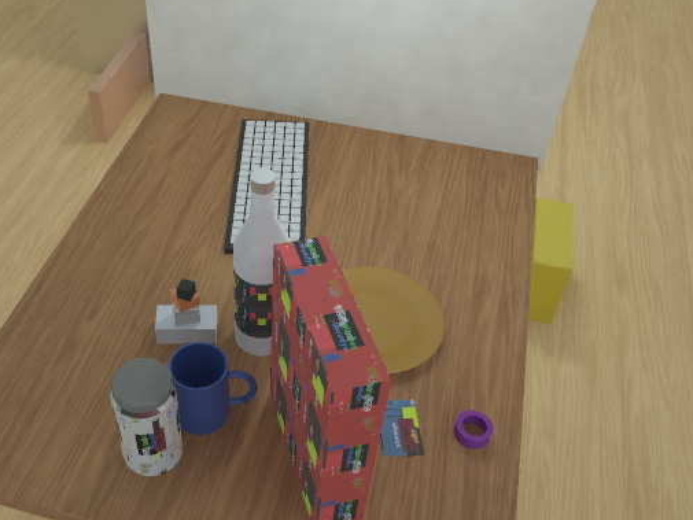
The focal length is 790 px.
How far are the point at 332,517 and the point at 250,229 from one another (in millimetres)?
361

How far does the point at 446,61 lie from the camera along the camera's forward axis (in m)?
1.408

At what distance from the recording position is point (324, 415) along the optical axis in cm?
78.9

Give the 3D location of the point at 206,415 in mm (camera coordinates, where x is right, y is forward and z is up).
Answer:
(-179, 996, -199)

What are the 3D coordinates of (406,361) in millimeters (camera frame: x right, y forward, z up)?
(84, 1127, -143)

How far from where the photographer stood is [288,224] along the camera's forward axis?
51.43 inches

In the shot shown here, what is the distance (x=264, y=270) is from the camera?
3.288ft

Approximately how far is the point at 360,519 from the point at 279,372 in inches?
7.93

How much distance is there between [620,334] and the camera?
248.9 cm

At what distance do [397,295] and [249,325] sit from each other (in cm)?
25.7

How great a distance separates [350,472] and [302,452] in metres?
0.084

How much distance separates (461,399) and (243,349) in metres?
0.313

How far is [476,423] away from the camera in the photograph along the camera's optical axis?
1076 millimetres

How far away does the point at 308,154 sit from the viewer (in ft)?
4.744

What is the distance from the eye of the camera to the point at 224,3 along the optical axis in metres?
1.409

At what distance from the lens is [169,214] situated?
132.0 centimetres

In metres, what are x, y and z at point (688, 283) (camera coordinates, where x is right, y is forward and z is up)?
(1.095, 2.670, -0.076)
